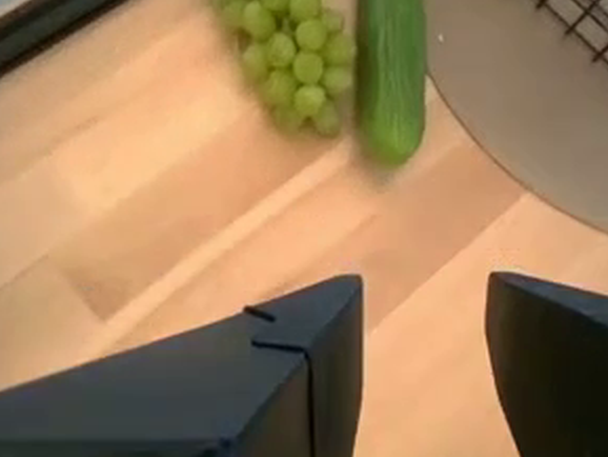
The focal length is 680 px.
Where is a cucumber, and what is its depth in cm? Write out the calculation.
Position in the image: (390, 11)
Edges: (357, 34), (425, 35)
Apparent size = √((425 − 357)² + (35 − 34)²) = 68 px
Actual size ≈ 4.0 cm
Distance = focal length × actual size / apparent size = 680 × 4.0 / 68 = 40.0 cm
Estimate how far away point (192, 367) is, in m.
0.061
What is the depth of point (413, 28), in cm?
40.2
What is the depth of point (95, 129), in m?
0.382
